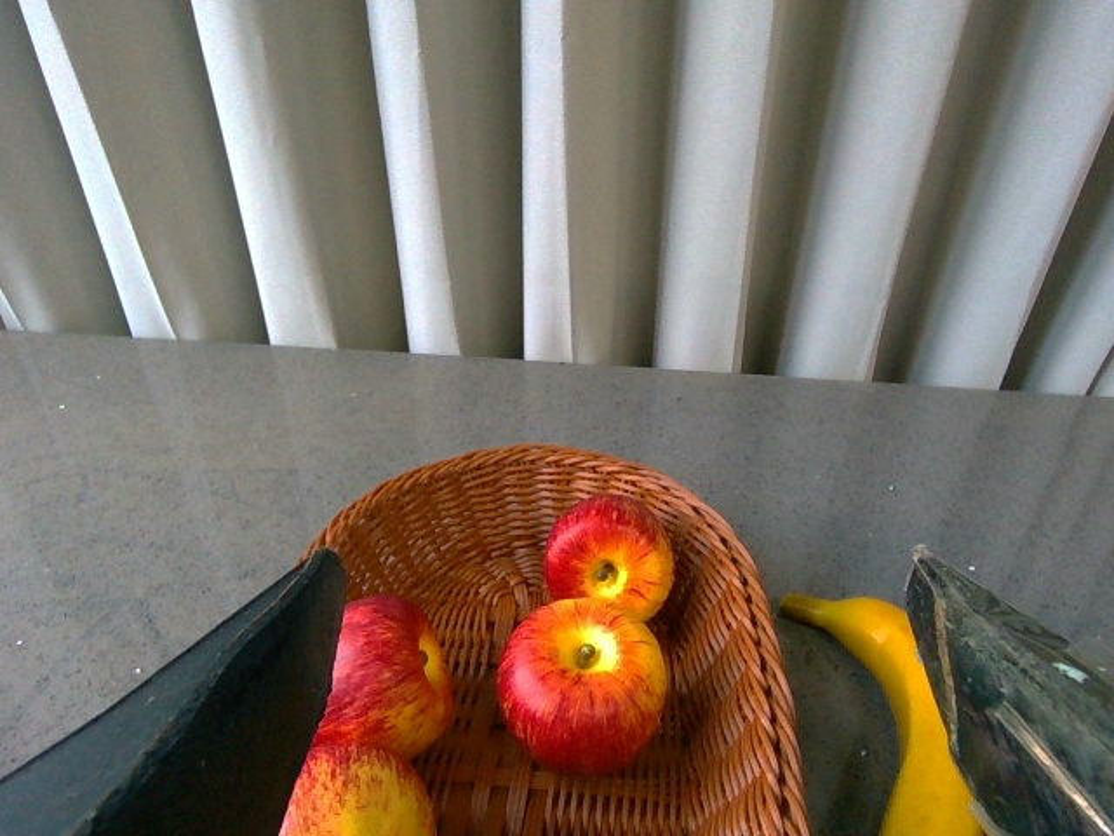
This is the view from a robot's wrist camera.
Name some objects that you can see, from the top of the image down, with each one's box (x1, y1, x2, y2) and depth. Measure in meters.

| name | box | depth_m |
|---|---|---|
| white curtain | [0, 0, 1114, 395] | 0.572 |
| brown wicker basket | [306, 444, 808, 836] | 0.429 |
| red apple | [545, 495, 674, 620] | 0.342 |
| red apple | [313, 594, 453, 759] | 0.273 |
| red apple | [496, 597, 667, 775] | 0.289 |
| red apple | [280, 744, 437, 836] | 0.228 |

